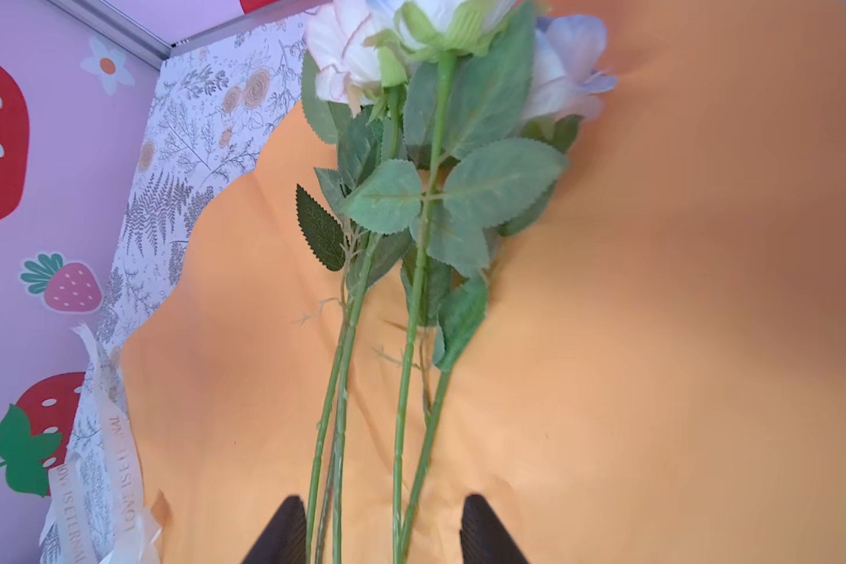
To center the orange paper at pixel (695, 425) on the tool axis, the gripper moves 5.1 in right and 1.1 in down.
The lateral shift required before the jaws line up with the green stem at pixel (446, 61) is 1.2 in right.
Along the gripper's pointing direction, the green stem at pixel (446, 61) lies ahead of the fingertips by 5.5 in.
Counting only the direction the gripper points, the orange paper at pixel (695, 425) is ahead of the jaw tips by 2.3 in.
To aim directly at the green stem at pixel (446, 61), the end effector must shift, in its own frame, up.
